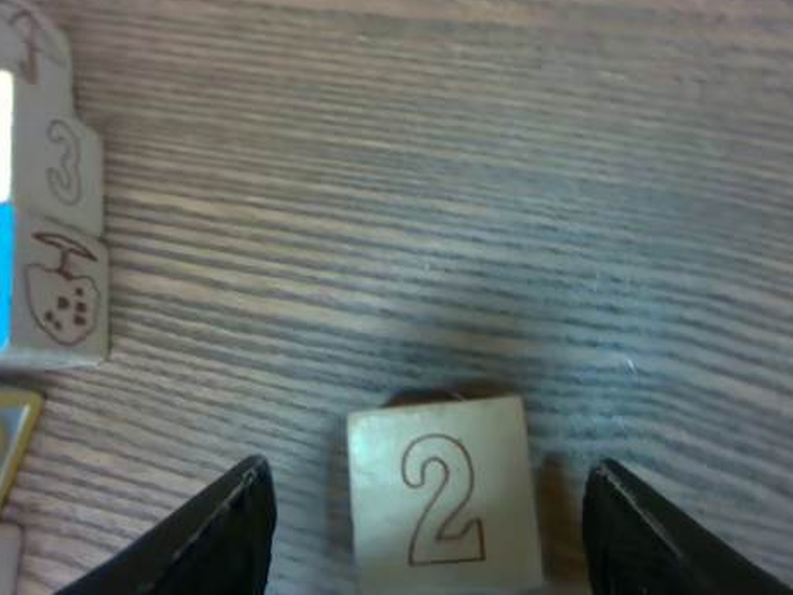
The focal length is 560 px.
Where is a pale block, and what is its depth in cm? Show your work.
Pixel: (443, 490)
Edge pixels: (353, 507), (533, 491)
Size in pixels = √((533 - 353)² + (507 - 491)²) = 181 px
Physical size ≈ 3.0 cm
Depth = focal length × physical size / size in pixels = 560 × 3.0 / 181 = 9.3 cm
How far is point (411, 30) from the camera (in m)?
0.145
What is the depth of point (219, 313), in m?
0.134
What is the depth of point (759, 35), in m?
0.134
